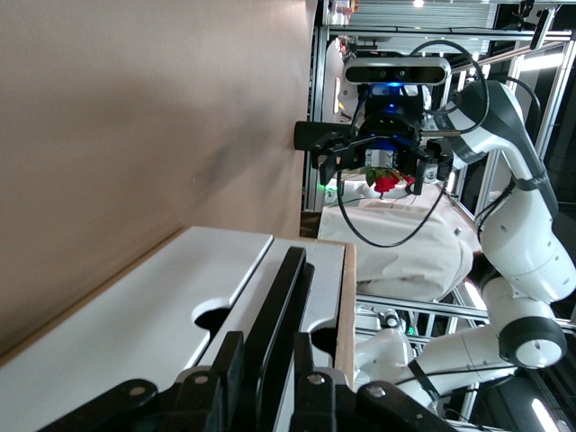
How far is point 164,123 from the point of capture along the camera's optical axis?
356 mm

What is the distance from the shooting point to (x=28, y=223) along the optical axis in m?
0.21

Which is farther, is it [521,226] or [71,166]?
[521,226]

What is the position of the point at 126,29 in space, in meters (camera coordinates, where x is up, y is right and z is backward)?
(0.156, -0.135, -0.283)

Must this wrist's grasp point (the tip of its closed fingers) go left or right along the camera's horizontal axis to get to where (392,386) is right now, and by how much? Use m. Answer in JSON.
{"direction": "right", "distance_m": 0.043}

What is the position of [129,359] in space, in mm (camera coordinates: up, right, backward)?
(-84, -98, -209)

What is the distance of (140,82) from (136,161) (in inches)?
2.78

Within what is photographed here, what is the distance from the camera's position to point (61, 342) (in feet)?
0.72

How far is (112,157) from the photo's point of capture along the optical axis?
28.4 centimetres

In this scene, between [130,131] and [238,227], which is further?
[238,227]

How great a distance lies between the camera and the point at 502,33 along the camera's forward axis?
5.340 feet

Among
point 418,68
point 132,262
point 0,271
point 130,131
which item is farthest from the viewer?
point 418,68

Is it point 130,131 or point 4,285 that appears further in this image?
point 130,131

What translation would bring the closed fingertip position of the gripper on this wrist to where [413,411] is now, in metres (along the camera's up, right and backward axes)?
(0.007, 0.046, 0.065)

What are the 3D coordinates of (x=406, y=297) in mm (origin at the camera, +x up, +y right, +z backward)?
(-330, 491, -1481)

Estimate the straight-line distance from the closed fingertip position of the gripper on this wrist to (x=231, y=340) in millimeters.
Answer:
23

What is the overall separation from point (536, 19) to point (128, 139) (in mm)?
1354

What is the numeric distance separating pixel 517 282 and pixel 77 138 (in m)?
0.69

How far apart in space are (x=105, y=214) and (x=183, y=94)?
0.571 ft

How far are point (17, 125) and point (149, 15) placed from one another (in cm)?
17.4

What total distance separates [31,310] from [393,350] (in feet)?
2.55

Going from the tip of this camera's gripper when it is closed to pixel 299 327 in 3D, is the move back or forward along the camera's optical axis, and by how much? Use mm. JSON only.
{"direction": "forward", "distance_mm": 78}

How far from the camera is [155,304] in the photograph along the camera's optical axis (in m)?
0.26

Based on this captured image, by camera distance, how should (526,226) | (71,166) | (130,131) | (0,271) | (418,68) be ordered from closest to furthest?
(0,271)
(71,166)
(130,131)
(418,68)
(526,226)

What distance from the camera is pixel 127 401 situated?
0.339 ft

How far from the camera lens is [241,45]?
0.56m

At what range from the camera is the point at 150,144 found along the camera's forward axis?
0.34 m
